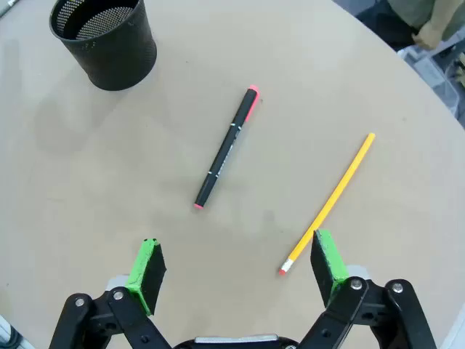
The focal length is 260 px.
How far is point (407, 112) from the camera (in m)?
0.289
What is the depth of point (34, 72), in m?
0.229
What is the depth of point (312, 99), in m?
0.270
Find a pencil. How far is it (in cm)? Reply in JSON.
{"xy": [336, 196], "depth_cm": 26.0}
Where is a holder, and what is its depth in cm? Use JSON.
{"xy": [104, 41], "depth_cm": 15.9}
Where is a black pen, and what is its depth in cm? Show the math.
Location: (226, 148)
Edges: (196, 207), (256, 87)
Apparent span = √((256 - 196)² + (207 - 87)²) = 134 px
True span ≈ 13.1 cm
Depth = focal length × true span / apparent span = 260 × 13.1 / 134 = 25.4 cm
